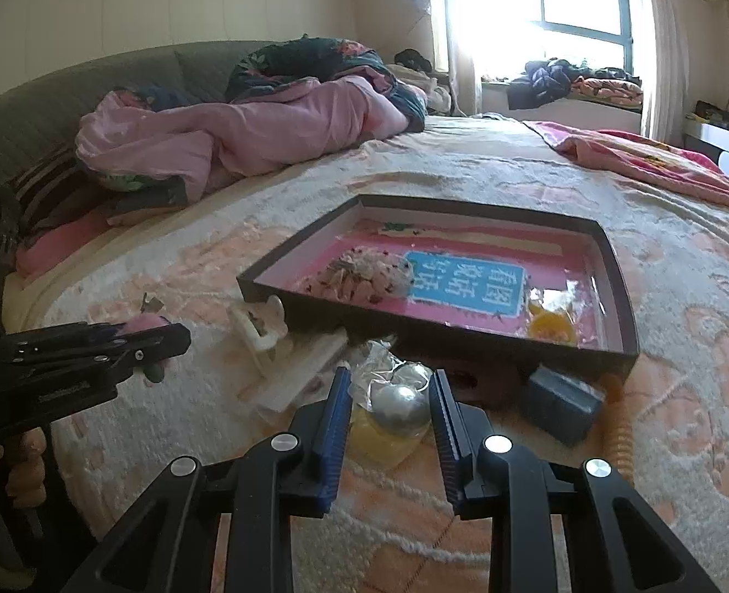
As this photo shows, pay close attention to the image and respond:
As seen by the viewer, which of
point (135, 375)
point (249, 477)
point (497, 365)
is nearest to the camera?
point (249, 477)

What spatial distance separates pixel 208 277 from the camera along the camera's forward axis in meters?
0.36

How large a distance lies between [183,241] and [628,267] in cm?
61.0

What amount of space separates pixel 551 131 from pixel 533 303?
3.947 feet

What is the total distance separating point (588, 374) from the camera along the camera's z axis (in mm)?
163

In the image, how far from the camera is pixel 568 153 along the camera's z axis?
69.7 cm

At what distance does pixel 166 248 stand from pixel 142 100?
0.80m

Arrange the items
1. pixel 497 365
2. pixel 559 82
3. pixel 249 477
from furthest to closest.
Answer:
pixel 559 82 > pixel 497 365 > pixel 249 477

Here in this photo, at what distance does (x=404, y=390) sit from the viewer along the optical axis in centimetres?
11.2

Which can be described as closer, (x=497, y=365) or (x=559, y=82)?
(x=497, y=365)

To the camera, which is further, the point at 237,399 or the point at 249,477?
the point at 237,399

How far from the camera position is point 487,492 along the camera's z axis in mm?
60

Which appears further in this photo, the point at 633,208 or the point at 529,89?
the point at 529,89

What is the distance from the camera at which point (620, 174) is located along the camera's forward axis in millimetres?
569

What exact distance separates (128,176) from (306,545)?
80.5 centimetres

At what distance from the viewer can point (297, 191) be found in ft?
1.93

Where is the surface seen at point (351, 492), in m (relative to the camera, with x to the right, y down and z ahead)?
(-0.008, 0.096, 0.146)

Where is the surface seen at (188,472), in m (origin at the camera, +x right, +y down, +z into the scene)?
(-0.040, 0.039, 0.061)

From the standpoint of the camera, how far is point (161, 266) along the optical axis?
40.9 cm

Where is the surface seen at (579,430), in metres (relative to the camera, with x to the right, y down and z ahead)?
(0.109, 0.070, 0.138)

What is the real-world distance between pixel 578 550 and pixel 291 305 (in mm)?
232

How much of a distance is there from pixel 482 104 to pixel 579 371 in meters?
2.82

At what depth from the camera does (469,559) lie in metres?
0.11
